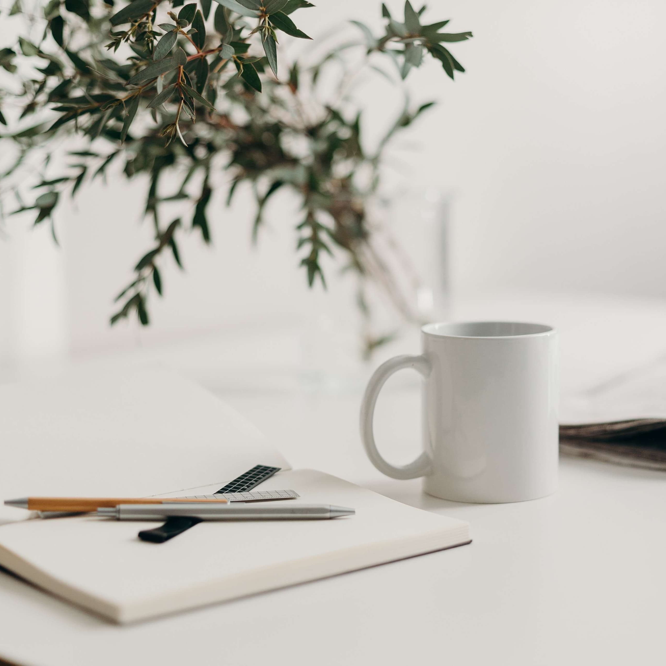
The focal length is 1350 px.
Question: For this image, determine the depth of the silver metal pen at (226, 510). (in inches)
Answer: Somewhere near 27.5 inches.

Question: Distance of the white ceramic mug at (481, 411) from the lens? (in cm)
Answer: Estimated at 75.8 centimetres.

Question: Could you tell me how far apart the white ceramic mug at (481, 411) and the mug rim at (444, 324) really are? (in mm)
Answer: Just about 76 millimetres.

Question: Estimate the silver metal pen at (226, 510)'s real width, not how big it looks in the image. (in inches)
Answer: The silver metal pen at (226, 510): about 0.3 inches.

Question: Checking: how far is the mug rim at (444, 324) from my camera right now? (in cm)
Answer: About 81.4 centimetres from the camera.

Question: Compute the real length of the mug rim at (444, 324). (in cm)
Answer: Approximately 8.0 centimetres.

